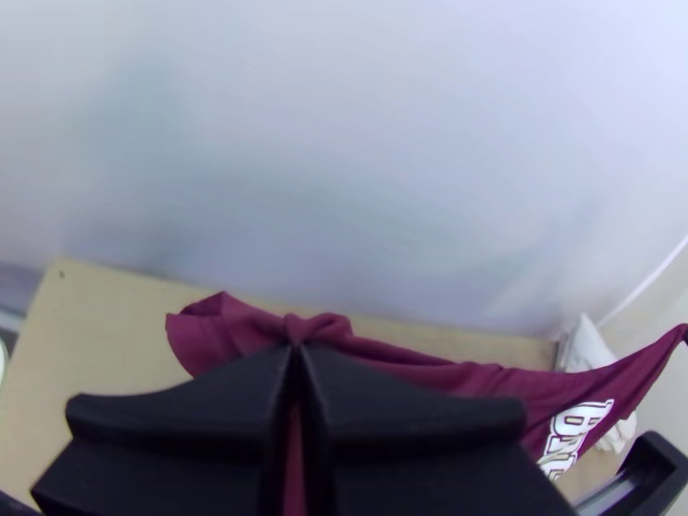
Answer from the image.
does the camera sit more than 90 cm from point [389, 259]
no
